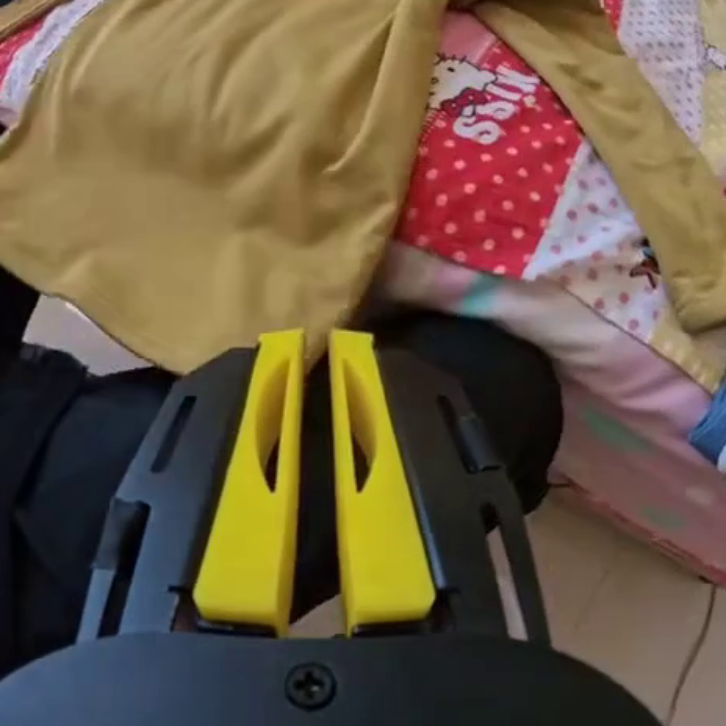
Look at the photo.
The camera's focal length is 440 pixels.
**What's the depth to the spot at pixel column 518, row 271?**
approximately 27.6 cm

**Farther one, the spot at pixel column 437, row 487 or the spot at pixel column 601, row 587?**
the spot at pixel column 601, row 587

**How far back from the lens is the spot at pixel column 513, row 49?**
approximately 33.0 cm

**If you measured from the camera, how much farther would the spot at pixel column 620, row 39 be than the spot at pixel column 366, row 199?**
approximately 6.4 cm

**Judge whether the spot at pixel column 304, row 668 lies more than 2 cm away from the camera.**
yes

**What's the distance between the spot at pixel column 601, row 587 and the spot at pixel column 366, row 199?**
approximately 77.0 cm

